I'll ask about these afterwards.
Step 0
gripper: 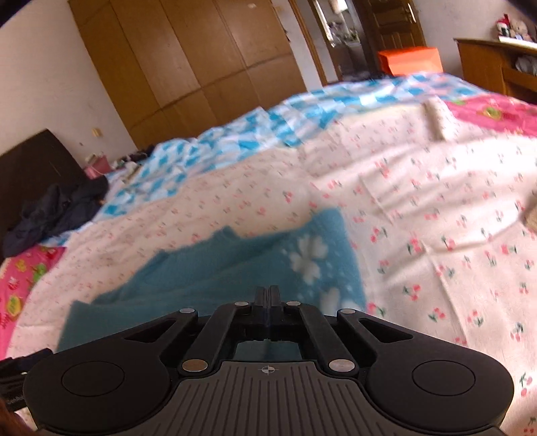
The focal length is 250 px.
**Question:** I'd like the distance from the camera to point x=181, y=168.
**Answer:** 74 centimeters

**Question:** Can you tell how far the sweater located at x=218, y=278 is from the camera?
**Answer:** 26 centimeters

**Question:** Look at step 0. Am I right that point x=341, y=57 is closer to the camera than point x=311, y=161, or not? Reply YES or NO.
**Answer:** NO

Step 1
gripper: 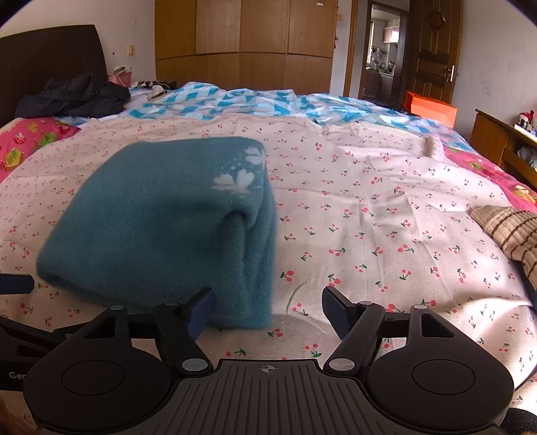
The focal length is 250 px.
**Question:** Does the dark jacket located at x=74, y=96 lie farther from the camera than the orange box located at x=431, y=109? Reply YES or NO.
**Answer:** NO

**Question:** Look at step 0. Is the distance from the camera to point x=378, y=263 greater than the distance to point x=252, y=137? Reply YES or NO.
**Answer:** NO

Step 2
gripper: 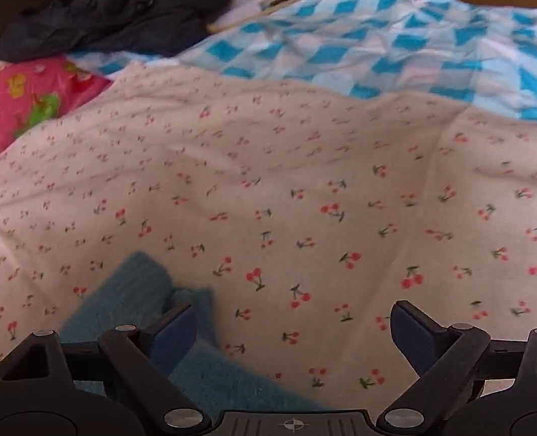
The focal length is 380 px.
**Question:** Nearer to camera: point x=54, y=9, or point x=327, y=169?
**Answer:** Point x=327, y=169

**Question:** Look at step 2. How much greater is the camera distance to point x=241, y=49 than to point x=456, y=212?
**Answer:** 37 centimeters

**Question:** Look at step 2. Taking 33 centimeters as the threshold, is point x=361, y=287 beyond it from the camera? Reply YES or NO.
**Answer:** NO

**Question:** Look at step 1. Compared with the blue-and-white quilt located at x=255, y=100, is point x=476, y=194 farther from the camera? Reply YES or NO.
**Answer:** NO

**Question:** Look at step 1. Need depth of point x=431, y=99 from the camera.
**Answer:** 93 centimeters

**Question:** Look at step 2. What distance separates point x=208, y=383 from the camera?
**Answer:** 17 centimeters

